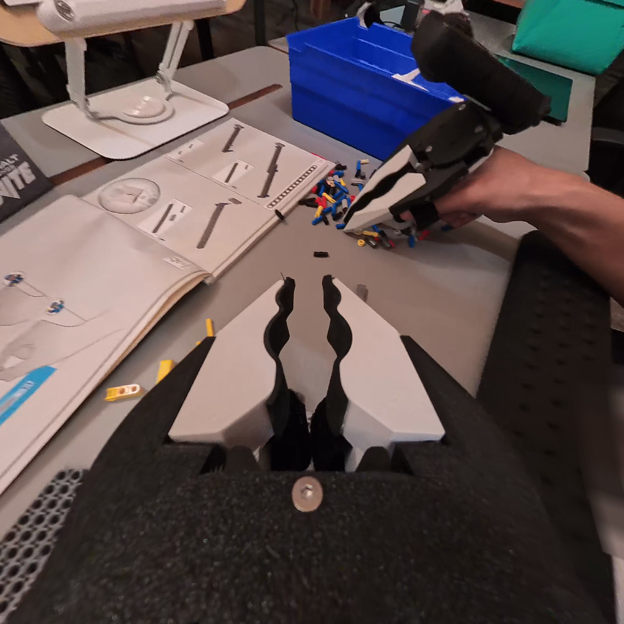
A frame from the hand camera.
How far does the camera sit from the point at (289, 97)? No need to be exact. 50 cm.
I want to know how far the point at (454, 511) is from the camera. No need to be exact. 5 cm.
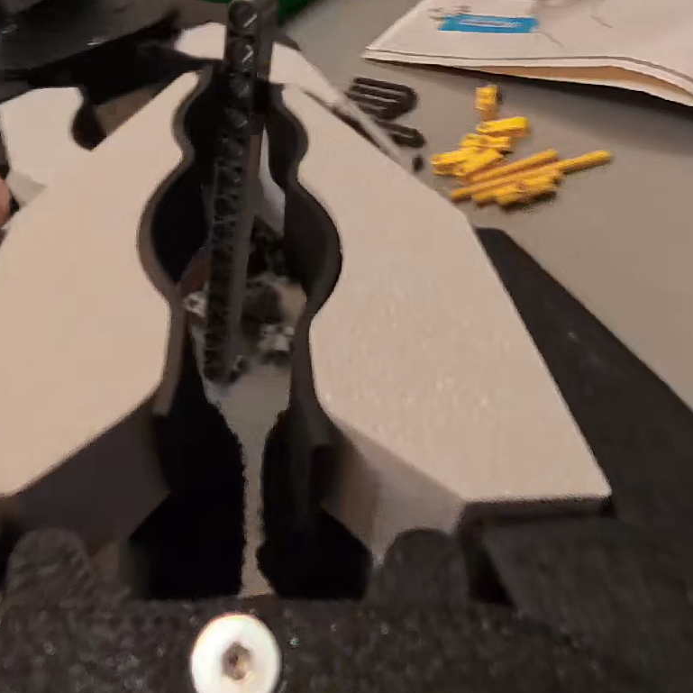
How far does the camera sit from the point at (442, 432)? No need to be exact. 8 cm.
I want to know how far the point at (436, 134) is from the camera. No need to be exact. 39 cm.
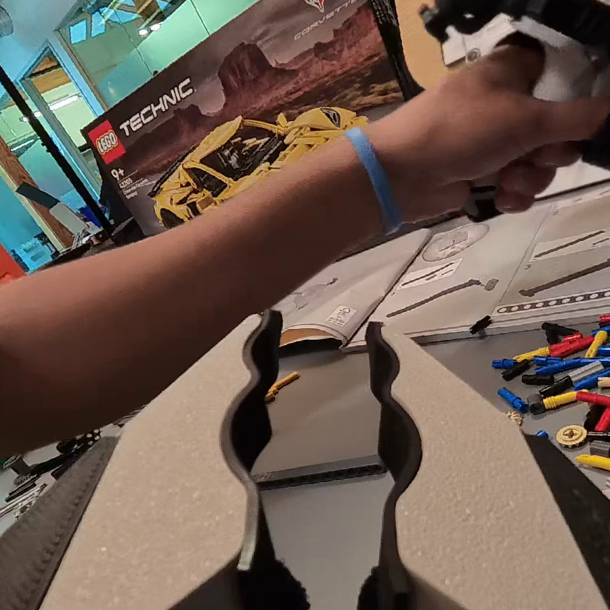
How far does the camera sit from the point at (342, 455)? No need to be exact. 31 cm.
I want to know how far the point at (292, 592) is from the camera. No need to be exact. 23 cm.
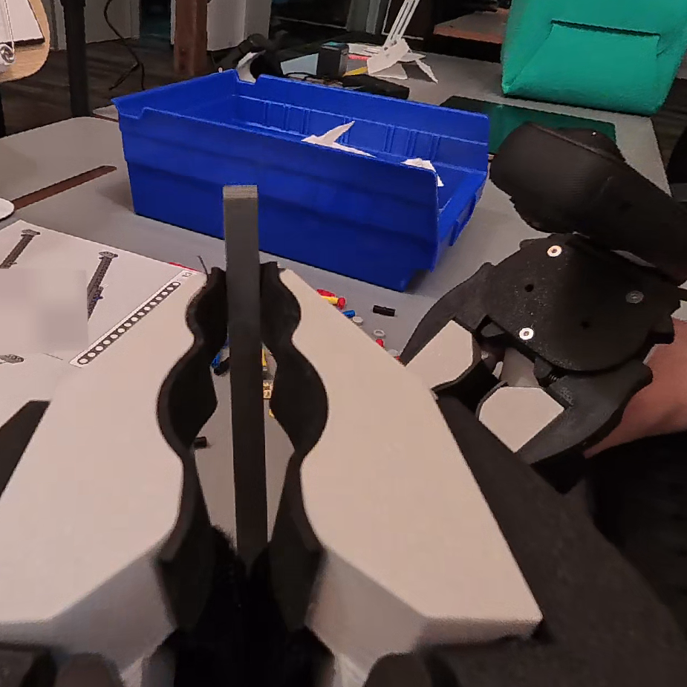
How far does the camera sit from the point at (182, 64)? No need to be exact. 430 cm.
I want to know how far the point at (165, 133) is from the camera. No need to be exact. 48 cm.
